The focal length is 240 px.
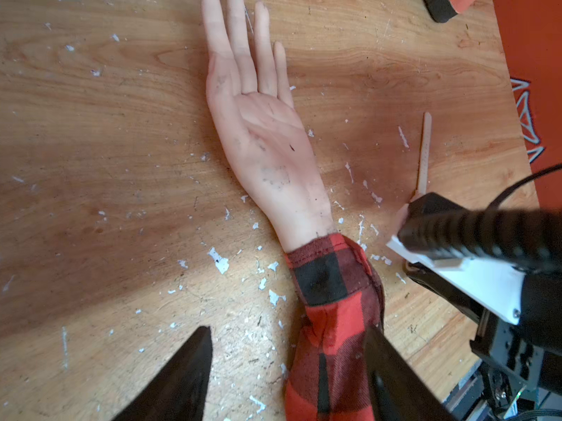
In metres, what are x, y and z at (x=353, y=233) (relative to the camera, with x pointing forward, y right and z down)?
(0.239, 0.074, 0.021)

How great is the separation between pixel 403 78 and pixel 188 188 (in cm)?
29.7

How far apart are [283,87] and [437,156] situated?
248 mm

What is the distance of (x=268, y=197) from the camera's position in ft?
0.52

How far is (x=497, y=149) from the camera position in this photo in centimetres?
40.1

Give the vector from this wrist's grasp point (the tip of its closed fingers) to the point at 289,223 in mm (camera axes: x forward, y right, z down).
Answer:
(68, 4, -39)

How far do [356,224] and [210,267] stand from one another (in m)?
0.15

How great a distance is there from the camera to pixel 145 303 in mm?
156

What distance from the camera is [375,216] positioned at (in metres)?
0.26

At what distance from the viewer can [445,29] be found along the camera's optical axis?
358 millimetres

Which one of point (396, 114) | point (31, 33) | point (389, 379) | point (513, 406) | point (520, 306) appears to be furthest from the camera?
point (513, 406)

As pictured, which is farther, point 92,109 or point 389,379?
point 92,109

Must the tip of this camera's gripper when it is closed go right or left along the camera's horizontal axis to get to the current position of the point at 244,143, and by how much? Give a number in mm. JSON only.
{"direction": "left", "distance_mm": 25}

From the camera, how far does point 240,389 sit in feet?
0.58

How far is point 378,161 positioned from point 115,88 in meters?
0.25

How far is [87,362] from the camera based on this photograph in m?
0.14

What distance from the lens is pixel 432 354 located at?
10.89 inches

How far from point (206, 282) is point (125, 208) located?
71 mm

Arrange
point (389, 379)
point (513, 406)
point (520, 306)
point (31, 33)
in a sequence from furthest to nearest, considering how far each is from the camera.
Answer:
point (513, 406) > point (520, 306) > point (31, 33) > point (389, 379)

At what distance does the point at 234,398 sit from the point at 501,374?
37.9 centimetres

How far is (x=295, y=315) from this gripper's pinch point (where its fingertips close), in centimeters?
11.2

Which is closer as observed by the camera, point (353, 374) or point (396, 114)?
point (353, 374)

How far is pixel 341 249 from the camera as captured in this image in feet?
0.57

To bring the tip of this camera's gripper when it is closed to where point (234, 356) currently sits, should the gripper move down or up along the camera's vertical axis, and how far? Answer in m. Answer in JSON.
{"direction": "down", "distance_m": 0.053}

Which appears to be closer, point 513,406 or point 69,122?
point 69,122

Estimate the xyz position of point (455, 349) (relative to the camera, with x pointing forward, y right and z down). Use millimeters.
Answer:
(298, 221, 164)

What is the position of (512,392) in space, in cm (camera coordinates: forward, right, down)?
(32.1, 31.6, 23.3)
